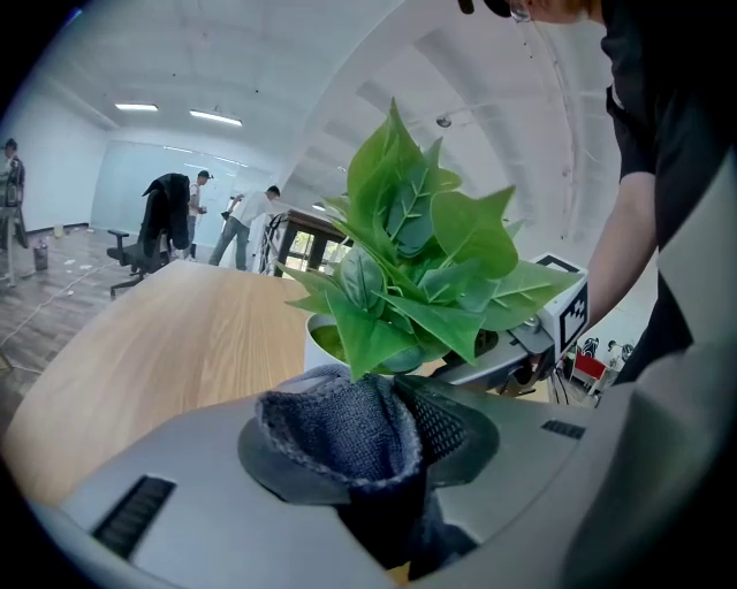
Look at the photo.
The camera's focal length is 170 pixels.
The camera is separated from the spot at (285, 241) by six hundred eighty-seven millimetres.
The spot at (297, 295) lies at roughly five hundred ten millimetres from the camera.
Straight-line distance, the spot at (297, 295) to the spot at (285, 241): three hundred twenty-three millimetres.
